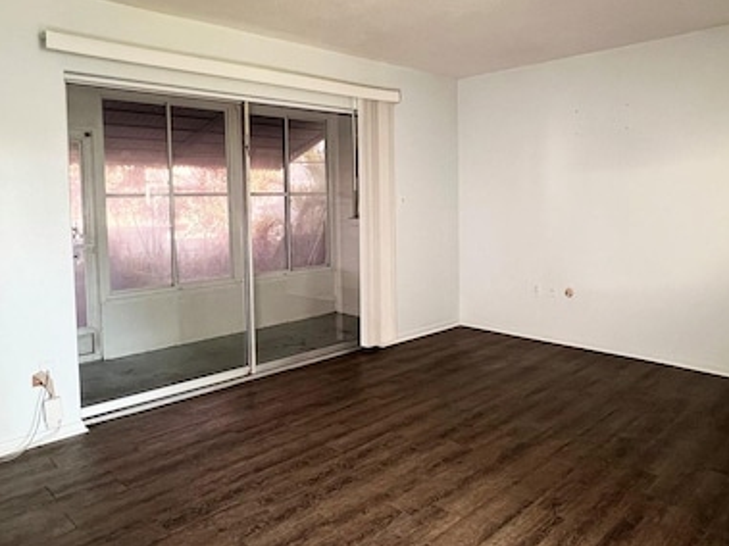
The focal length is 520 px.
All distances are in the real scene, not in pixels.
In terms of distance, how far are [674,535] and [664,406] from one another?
1.45 m

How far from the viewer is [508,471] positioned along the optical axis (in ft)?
8.87

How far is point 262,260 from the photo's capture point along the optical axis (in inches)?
208

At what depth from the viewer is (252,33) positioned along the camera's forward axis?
3652 mm

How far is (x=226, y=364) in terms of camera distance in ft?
14.7

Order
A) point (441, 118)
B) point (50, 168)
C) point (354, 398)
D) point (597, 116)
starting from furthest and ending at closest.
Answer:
point (441, 118), point (597, 116), point (354, 398), point (50, 168)

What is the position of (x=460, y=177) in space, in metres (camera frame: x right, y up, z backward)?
(1.03, 1.04, -5.48)

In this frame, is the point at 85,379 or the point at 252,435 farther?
the point at 85,379

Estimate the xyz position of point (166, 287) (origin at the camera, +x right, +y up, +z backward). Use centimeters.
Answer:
(-189, -12, -499)

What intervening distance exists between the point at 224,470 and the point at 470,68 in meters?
4.01

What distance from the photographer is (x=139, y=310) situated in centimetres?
484

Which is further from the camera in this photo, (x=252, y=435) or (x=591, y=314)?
(x=591, y=314)

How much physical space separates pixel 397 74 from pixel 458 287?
7.66 feet

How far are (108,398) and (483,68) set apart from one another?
13.9ft

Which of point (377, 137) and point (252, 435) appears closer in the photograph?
point (252, 435)

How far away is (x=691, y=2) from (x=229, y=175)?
13.0ft

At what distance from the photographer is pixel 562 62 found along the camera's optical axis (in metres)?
4.52

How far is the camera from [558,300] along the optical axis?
4861mm

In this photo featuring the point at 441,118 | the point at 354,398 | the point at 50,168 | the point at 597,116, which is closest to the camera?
the point at 50,168

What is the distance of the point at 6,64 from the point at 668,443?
418 cm

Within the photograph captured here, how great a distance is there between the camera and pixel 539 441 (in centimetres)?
303

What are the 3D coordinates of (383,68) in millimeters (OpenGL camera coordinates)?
(175, 1887, -4594)

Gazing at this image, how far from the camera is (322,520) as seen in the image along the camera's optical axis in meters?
2.33
